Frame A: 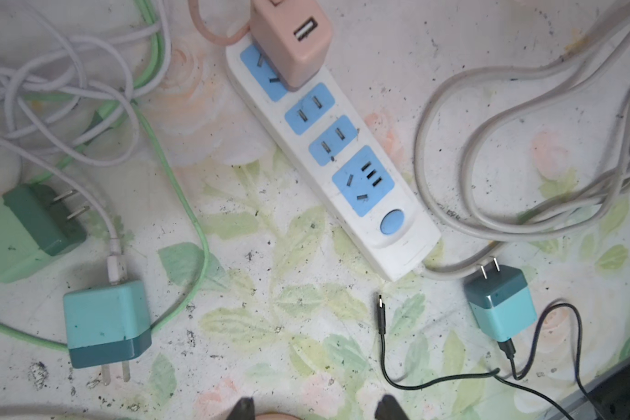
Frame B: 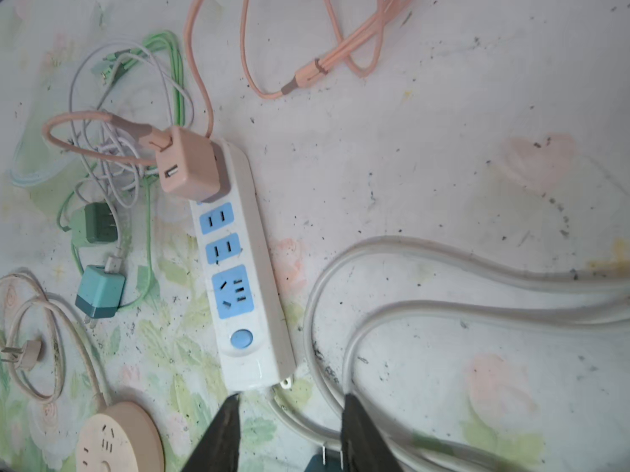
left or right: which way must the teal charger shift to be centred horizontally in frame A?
left
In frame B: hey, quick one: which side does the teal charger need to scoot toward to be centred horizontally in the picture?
right
